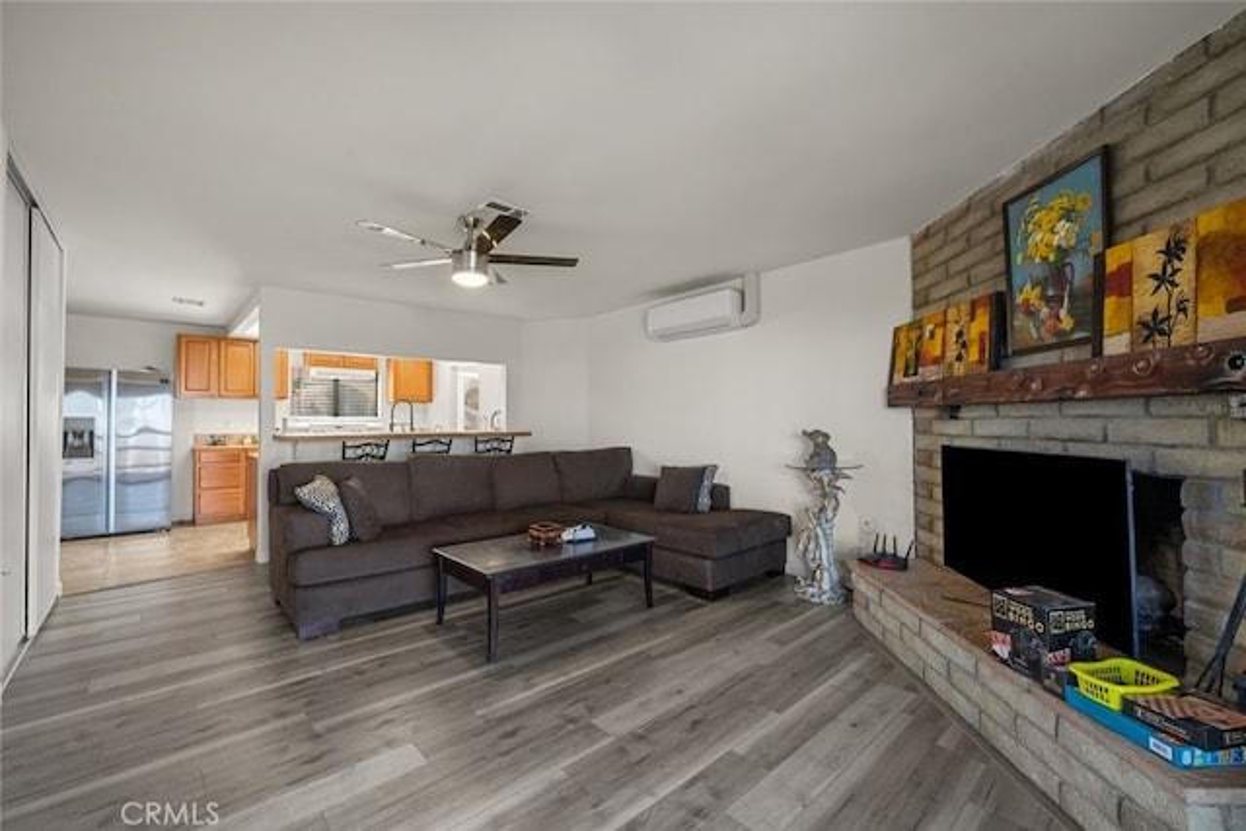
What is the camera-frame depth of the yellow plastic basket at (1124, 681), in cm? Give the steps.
Edges: (1077, 689), (1175, 677)
Physical size across the line of sight ~ 31.4 cm
Size in pixels = sqrt((1175 - 1077)**2 + (689 - 677)**2) = 99 px
Focal length ~ 540 px
Distance = focal length * physical size / size in pixels = 540 * 31.4 / 99 = 171.3 cm
